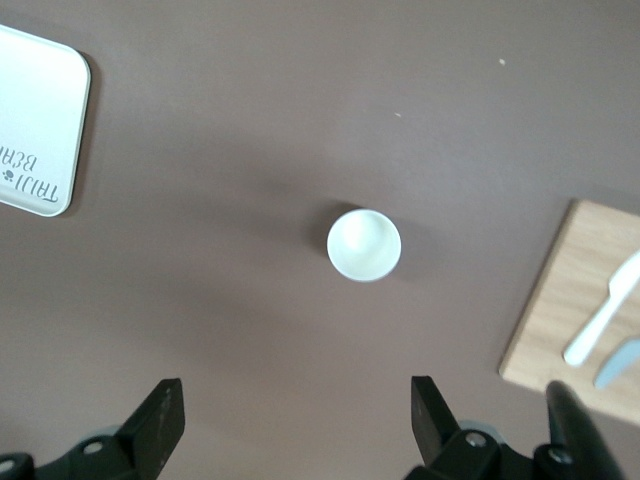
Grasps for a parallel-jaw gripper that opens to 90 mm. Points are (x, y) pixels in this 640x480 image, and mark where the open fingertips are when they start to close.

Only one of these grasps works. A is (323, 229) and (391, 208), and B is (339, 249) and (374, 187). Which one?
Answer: A

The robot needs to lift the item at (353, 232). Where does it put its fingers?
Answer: [[325, 239], [401, 240]]

